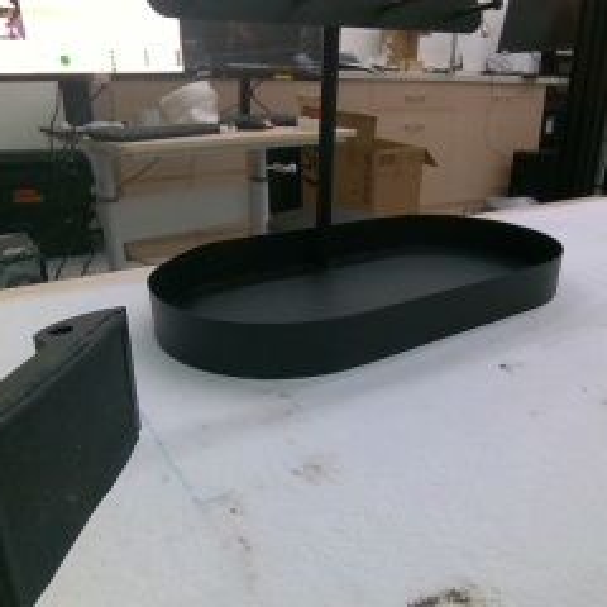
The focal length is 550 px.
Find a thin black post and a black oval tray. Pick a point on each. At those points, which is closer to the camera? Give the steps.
Thin black post: at (327, 130), depth ~ 38.3 cm
Black oval tray: at (355, 319), depth ~ 27.2 cm
Compare the depths: 27.2 < 38.3
Closer to the camera: black oval tray
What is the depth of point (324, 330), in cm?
26.7
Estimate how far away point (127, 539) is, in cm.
17.6
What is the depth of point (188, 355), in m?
0.281
